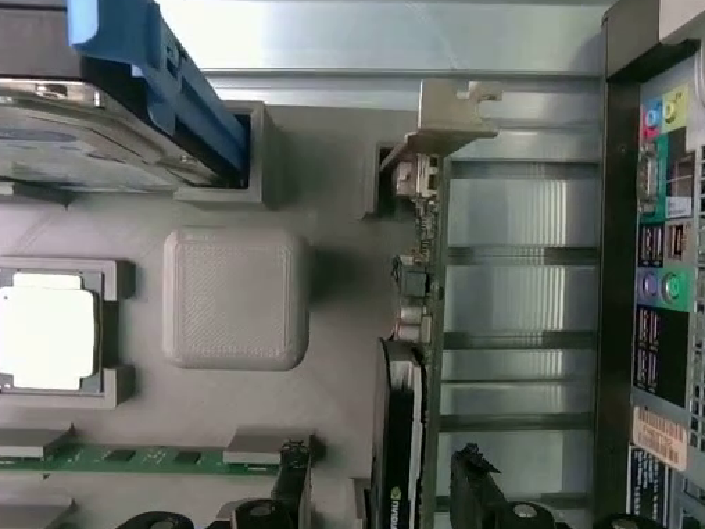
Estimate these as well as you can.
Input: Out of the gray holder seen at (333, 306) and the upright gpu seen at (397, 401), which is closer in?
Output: upright gpu
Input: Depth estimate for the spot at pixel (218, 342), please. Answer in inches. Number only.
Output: 4
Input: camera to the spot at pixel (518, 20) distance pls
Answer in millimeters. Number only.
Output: 254
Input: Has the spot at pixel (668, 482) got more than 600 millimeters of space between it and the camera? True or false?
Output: False.
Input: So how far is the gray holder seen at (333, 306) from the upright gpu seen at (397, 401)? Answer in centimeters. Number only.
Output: 8
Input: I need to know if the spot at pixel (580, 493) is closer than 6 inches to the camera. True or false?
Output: False.
